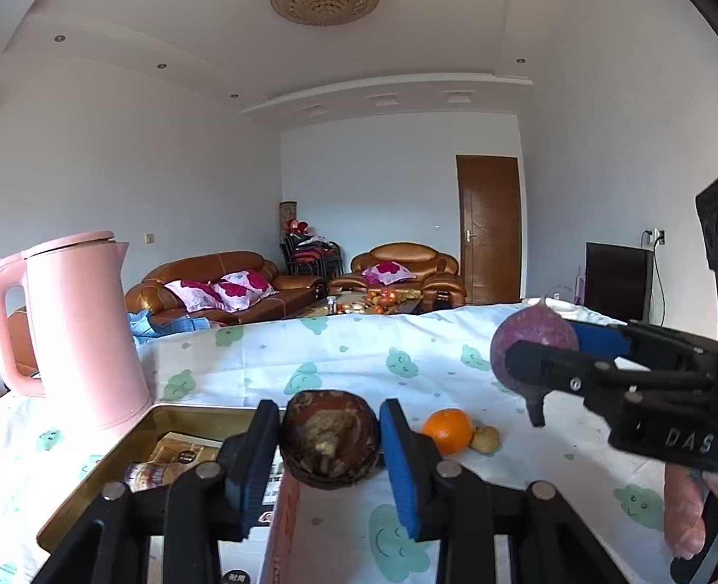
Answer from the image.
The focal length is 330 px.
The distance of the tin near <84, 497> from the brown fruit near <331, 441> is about 20.2 cm.
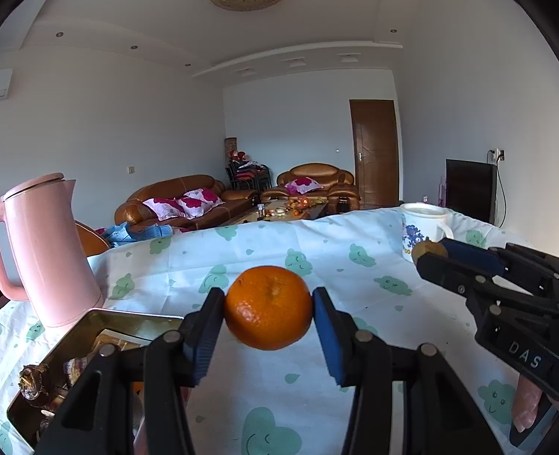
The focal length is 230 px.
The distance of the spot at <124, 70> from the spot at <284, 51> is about 246.1 cm.
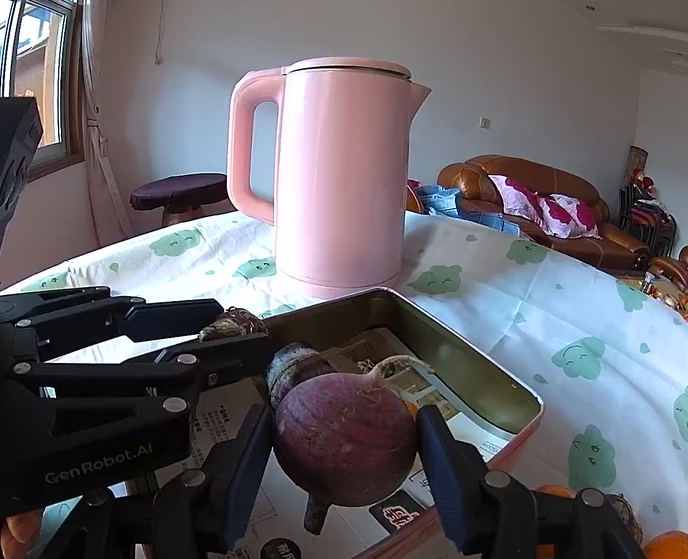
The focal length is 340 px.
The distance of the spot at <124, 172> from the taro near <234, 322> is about 249.8 cm.
